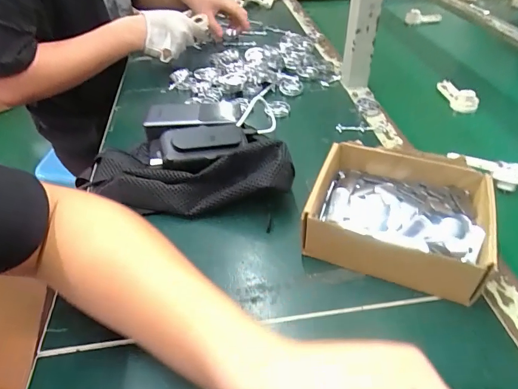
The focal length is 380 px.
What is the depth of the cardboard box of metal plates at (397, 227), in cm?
39.6
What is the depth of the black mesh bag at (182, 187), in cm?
43.7
